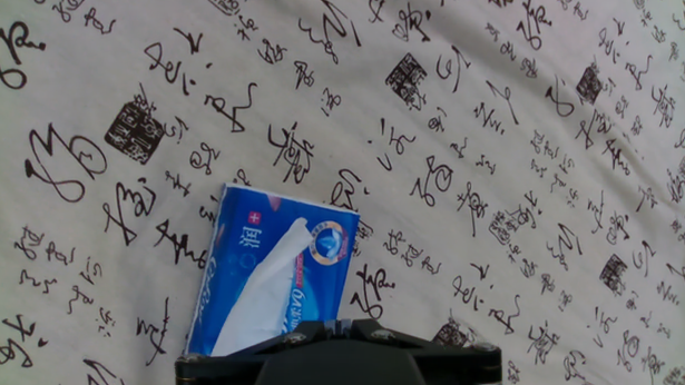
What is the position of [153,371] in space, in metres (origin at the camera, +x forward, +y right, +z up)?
(0.343, -0.130, -0.122)

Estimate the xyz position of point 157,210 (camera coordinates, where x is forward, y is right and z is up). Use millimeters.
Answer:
(341, -125, -12)

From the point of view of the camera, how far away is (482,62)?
445 millimetres

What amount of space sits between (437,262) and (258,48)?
0.752ft

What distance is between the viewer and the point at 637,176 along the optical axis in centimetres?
53.1

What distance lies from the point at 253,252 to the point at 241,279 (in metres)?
0.019

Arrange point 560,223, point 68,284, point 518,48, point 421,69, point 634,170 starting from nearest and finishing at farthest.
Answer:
point 68,284 < point 421,69 < point 518,48 < point 560,223 < point 634,170

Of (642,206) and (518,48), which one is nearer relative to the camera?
(518,48)

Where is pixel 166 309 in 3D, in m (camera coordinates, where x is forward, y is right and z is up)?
(0.349, -0.122, -0.082)

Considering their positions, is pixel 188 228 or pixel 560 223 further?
pixel 560 223

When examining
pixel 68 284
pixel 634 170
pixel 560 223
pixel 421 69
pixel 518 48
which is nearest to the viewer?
pixel 68 284

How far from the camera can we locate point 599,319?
0.523 m

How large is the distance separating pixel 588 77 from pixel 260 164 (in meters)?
0.340

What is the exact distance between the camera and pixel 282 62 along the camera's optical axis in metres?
0.373

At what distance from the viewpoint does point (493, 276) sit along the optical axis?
0.461 m

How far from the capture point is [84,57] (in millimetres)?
319

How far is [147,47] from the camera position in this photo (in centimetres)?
33.3

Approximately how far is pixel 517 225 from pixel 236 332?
28.8 cm

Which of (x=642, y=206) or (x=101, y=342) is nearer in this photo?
(x=101, y=342)

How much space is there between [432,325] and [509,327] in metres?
0.085

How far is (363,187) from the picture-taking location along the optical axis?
406mm

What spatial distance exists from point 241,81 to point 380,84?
11.3 centimetres

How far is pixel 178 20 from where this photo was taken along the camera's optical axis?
0.341 m
